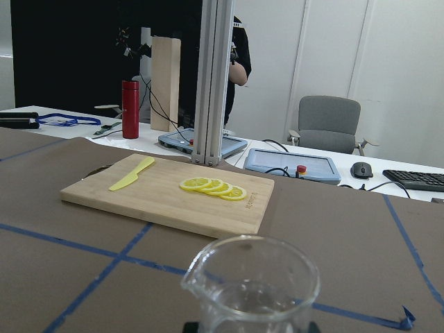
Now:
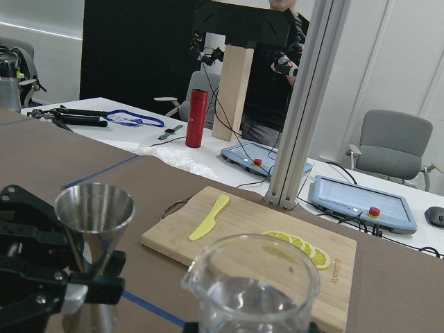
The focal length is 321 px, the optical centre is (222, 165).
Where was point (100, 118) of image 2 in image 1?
[31, 120]
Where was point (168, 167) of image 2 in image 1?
[96, 145]
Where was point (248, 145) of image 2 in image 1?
[186, 131]
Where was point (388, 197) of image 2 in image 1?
[315, 159]
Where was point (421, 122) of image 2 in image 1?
[350, 103]
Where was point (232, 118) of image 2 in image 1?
[168, 107]
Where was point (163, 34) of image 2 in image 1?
[97, 43]
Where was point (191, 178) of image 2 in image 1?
[119, 151]
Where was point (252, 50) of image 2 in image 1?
[178, 40]
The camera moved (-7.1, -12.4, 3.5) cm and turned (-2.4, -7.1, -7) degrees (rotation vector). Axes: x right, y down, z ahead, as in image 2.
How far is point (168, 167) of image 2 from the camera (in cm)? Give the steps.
Match in image 1: (96, 145)
Lens distortion: small
With the camera's turn undone = (96, 145) rotated by (2.4, 7.1, 7) degrees = (143, 120)
Parallax in y = 120 - 167 = -47 px
Pixels from centre = 120 - 165 = -45 px
Depth = (focal length * move down - pixels from centre * move ahead) / parallax = (321 * (-12.4) - (-45) * 3.5) / (-47) = (-3980.4 - (-157.5)) / (-47) = -3822.9 / (-47) = 81.3 cm
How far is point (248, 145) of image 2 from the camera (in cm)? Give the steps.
Match in image 1: (186, 131)
Lens distortion: small
With the camera's turn undone = (186, 131) rotated by (2.4, 7.1, 7) degrees = (231, 116)
Parallax in y = 116 - 145 = -29 px
Pixels from centre = 116 - 165 = -49 px
Depth = (focal length * move down - pixels from centre * move ahead) / parallax = (321 * (-12.4) - (-49) * 3.5) / (-29) = (-3980.4 - (-171.5)) / (-29) = -3808.9 / (-29) = 131.3 cm
